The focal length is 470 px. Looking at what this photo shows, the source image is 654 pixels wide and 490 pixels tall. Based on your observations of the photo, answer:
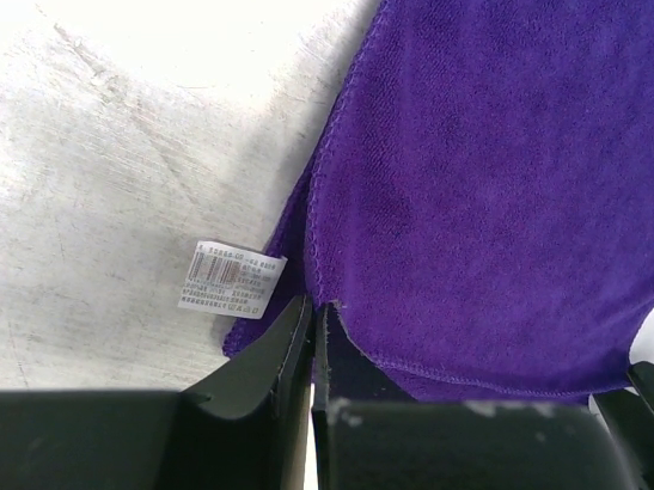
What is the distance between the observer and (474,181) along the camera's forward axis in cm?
18.8

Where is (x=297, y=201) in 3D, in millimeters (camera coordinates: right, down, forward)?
(-10, -15, 160)

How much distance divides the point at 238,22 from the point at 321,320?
8.7 cm

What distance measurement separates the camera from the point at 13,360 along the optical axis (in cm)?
13.6

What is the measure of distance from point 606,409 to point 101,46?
36.9 centimetres

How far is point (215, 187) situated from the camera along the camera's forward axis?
5.82 inches

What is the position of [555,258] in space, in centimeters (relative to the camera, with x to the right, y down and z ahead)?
(11.5, 0.7, 23.6)

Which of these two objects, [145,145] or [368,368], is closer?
[368,368]

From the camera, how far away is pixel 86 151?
0.127m

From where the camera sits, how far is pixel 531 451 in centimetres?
3.0

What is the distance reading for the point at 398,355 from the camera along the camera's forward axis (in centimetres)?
20.4

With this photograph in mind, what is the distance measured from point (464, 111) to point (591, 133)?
3.14 inches

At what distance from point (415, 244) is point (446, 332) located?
0.054m

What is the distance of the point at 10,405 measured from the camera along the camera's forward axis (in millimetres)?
33

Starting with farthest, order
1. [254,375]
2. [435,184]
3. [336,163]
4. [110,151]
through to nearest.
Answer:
[435,184]
[336,163]
[110,151]
[254,375]

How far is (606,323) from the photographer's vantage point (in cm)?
28.5

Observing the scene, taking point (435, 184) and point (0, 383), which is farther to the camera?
point (435, 184)

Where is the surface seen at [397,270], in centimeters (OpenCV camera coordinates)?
(2.8, 1.0, 18.6)

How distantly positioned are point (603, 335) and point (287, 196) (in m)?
0.238

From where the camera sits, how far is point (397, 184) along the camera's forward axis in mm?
171

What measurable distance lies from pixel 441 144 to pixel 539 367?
164mm

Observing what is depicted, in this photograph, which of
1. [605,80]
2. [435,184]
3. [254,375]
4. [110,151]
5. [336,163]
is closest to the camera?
[254,375]

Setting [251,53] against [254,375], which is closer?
[254,375]
